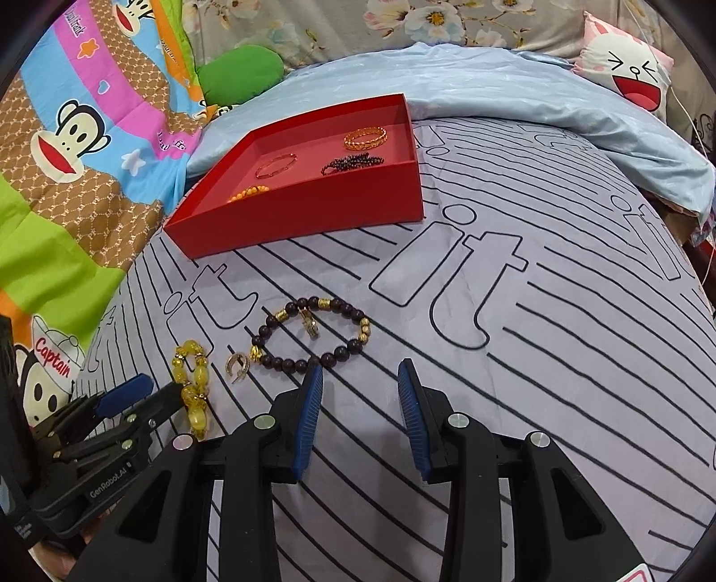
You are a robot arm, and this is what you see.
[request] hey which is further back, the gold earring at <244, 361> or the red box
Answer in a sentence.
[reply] I think the red box.
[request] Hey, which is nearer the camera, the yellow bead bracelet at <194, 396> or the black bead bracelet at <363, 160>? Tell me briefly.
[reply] The yellow bead bracelet, by the look of it.
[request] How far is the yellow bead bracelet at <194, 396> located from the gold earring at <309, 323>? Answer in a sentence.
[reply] They're about 3.5 inches apart.
